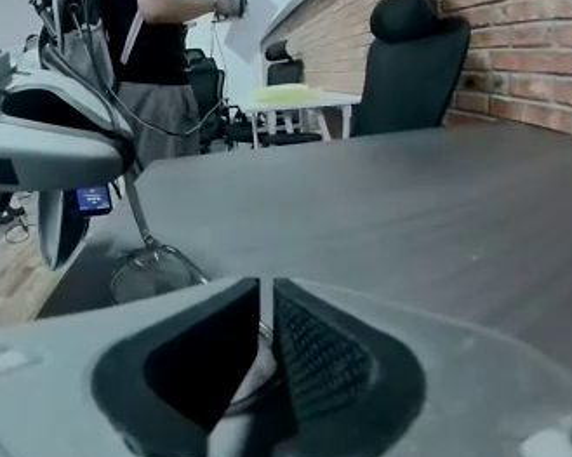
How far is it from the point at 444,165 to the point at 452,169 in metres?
0.016

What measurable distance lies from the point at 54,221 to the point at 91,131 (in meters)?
0.080

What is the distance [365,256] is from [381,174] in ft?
0.522

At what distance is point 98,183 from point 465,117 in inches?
34.14

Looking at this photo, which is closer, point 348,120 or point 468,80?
point 468,80

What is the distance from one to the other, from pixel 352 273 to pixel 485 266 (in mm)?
94

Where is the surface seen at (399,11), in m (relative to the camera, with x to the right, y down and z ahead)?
(0.360, -0.617, 0.575)

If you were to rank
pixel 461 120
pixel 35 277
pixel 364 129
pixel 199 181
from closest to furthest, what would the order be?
1. pixel 199 181
2. pixel 461 120
3. pixel 364 129
4. pixel 35 277

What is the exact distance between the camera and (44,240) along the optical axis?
159 mm

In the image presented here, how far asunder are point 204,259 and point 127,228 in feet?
0.308

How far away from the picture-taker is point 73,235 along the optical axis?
166 millimetres

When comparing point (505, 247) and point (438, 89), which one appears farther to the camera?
point (438, 89)

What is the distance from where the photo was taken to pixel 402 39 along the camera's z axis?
65.0cm

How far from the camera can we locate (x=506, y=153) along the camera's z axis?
0.335m

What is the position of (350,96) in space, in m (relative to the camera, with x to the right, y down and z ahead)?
(0.341, -0.653, 1.202)

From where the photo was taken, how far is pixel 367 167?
33.2cm

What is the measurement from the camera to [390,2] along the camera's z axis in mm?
602

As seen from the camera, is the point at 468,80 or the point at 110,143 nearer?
the point at 110,143

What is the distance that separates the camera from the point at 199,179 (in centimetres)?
33.2

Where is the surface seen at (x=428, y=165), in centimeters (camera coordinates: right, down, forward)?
(19.1, -7.4, 32.3)

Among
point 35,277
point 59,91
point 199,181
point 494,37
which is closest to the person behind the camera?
point 59,91

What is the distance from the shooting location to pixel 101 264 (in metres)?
0.181

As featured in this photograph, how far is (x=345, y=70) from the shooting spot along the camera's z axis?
1.260 m
